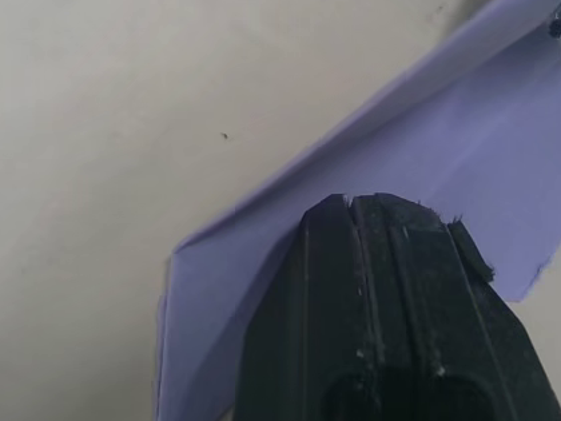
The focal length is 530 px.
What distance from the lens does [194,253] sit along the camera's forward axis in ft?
0.29

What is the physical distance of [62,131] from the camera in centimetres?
10.2

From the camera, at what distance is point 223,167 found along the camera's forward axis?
101mm

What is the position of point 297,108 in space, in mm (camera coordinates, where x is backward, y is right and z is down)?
(-111, 4, -22)

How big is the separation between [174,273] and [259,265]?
1.4 cm

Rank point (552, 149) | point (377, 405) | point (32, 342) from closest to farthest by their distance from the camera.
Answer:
point (377, 405) → point (32, 342) → point (552, 149)

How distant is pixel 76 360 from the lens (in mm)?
83

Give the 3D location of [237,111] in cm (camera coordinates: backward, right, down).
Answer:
(-10.9, -0.9, -2.1)

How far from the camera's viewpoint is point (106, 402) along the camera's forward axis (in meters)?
0.08

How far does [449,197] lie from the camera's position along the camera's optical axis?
110mm

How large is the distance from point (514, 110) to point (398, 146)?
3.1cm

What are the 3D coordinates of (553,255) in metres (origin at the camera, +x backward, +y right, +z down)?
(-0.105, 0.056, 0.009)

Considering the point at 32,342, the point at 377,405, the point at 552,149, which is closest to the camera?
the point at 377,405

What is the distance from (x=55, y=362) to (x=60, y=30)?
71 mm

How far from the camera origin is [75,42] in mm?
113

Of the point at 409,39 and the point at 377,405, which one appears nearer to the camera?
the point at 377,405

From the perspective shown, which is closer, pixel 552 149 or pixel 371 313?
pixel 371 313

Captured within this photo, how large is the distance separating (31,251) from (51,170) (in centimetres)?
1.6

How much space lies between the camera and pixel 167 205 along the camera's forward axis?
0.314ft

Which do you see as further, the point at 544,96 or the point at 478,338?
the point at 544,96

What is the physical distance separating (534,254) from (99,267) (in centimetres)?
8.3

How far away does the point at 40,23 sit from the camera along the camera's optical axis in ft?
0.38
